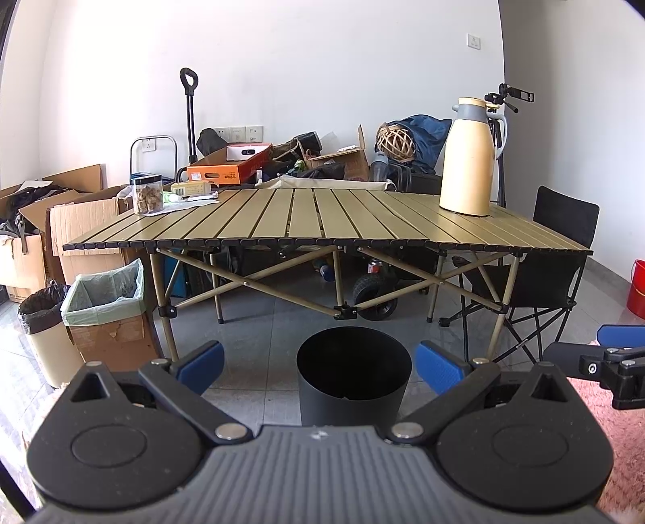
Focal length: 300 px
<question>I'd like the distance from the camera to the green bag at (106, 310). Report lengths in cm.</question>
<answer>about 53.6 cm</answer>
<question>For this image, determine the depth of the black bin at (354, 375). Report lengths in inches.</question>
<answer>about 26.6 in</answer>
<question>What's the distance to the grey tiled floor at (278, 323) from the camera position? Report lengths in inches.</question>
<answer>about 44.2 in</answer>
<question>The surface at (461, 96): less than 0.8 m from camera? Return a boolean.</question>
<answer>false</answer>
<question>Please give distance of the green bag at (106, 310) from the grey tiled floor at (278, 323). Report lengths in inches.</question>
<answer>about 26.6 in</answer>
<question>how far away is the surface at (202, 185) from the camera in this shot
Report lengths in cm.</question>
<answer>about 84.1 cm</answer>
